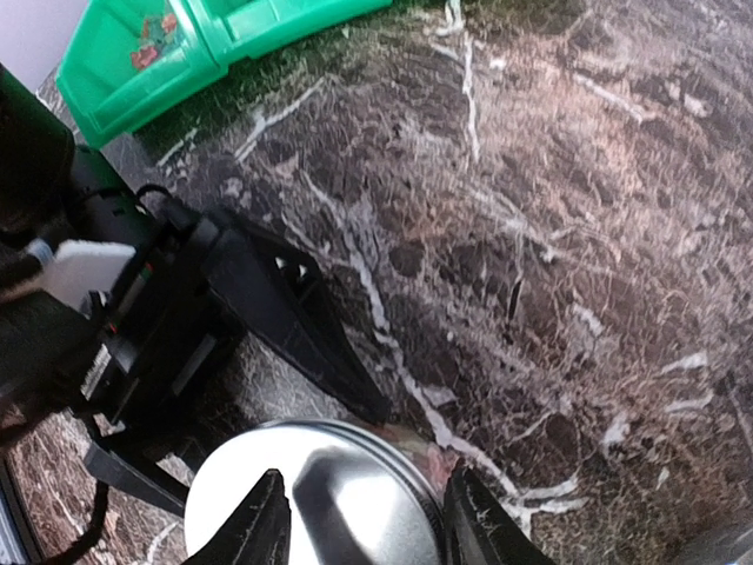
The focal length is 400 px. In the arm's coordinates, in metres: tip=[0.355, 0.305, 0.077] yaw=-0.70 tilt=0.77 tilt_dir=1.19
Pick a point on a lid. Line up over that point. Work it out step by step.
Lid: pixel (365, 505)
Where the gripper would land: (366, 488)
Gap right in the picture ≈ 0.000 m
Gap up in the picture ≈ -0.005 m
Picture right, in the arm's axes = (cos(yaw), sin(yaw)) = (cos(-0.70), sin(-0.70)) = (0.765, -0.644)
Picture up, in the arm's axes = (-sin(yaw), cos(yaw)) = (0.644, 0.765)
Move = gap right * picture right + gap up * picture up = 0.000 * (0.765, -0.644) + (-0.005) * (0.644, 0.765) = (-0.003, -0.004) m
Goal = tip + move = (0.355, 0.305) + (-0.003, -0.004) = (0.352, 0.301) m
Distance to move = sqrt((-0.003)^2 + (-0.004)^2) = 0.005 m
Lined up before moving (within 0.02 m)? 0.005 < 0.02, so yes
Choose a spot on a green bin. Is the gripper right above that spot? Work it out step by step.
Green bin: pixel (111, 97)
Where the gripper would land: (366, 488)
Gap right in the picture ≈ -0.190 m
Gap up in the picture ≈ 0.209 m
Picture right, in the arm's axes = (cos(yaw), sin(yaw)) = (cos(-0.70), sin(-0.70)) = (0.765, -0.644)
Picture up, in the arm's axes = (-sin(yaw), cos(yaw)) = (0.644, 0.765)
Move = gap right * picture right + gap up * picture up = -0.190 * (0.765, -0.644) + 0.209 * (0.644, 0.765) = (-0.011, 0.282) m
Goal = tip + move = (0.355, 0.305) + (-0.011, 0.282) = (0.344, 0.587) m
Distance to move = sqrt((-0.011)^2 + 0.282^2) = 0.282 m
Lined up (within 0.02 m)? 0.282 >= 0.02, so no
